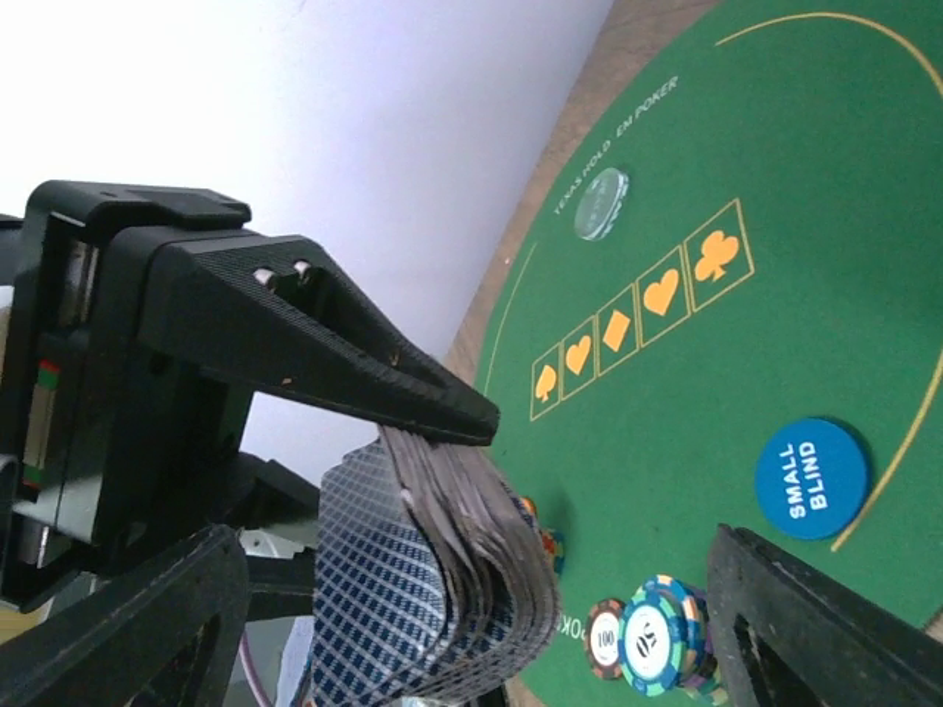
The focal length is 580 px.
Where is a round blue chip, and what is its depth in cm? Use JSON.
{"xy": [814, 464], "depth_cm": 23.1}
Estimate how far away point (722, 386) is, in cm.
29.4
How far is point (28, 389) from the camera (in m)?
0.119
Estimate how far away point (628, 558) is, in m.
0.319
